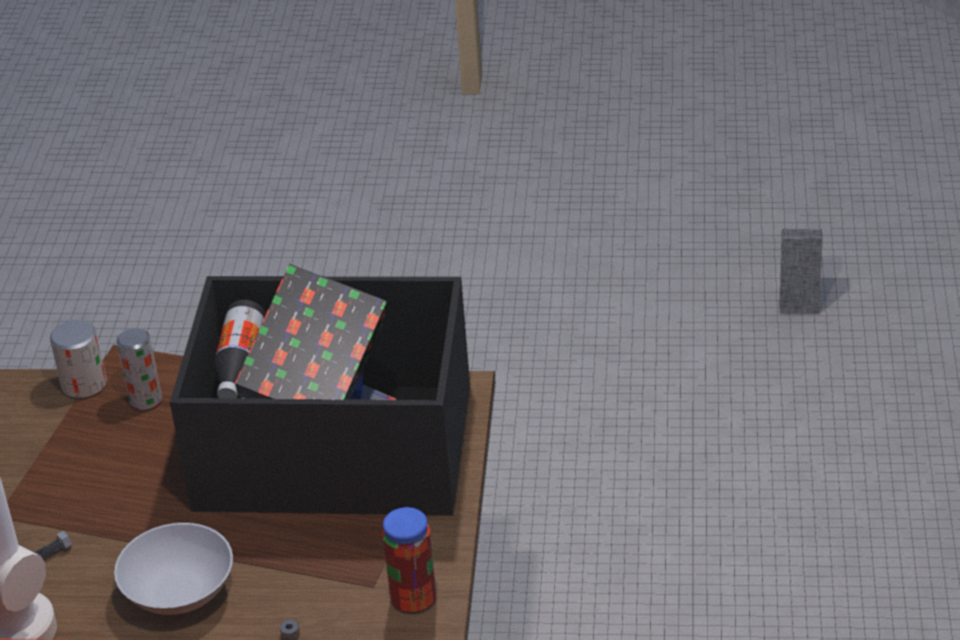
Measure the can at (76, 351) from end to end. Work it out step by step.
Actual size ≈ 12.5 cm
Edges: (69, 321), (87, 396)
Size in pixels = sqrt((87 - 69)^2 + (396 - 321)^2) = 77 px
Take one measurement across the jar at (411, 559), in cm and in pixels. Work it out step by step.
Actual size ≈ 6.4 cm
Edges: (386, 562), (432, 557)
Size in pixels = sqrt((432 - 386)^2 + (562 - 557)^2) = 46 px
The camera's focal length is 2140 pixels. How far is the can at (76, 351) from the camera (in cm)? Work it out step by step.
Depth = focal length * actual size / size in pixels = 2140 * 12.5 / 77 = 347.4 cm
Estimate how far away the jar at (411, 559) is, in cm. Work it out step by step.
Depth = focal length * actual size / size in pixels = 2140 * 6.4 / 46 = 297.7 cm
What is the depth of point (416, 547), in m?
2.98
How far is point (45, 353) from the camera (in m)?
4.75
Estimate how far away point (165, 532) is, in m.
3.15
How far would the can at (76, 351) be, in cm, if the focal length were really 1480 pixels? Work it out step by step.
Depth = focal length * actual size / size in pixels = 1480 * 12.5 / 77 = 240.3 cm
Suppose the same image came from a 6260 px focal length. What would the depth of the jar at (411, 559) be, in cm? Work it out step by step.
Depth = focal length * actual size / size in pixels = 6260 * 6.4 / 46 = 871.0 cm
